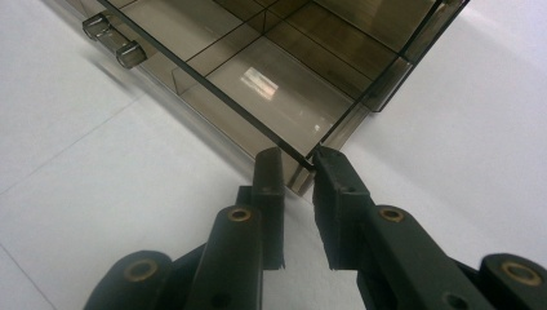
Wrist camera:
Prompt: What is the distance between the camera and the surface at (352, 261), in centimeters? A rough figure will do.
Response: 7 cm.

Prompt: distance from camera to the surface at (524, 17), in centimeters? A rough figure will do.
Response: 23 cm.

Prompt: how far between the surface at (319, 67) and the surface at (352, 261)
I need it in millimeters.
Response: 121 mm.

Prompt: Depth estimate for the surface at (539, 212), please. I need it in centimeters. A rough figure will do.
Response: 15 cm.

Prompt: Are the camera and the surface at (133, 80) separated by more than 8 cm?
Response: Yes.

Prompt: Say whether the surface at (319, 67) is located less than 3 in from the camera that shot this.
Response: No.

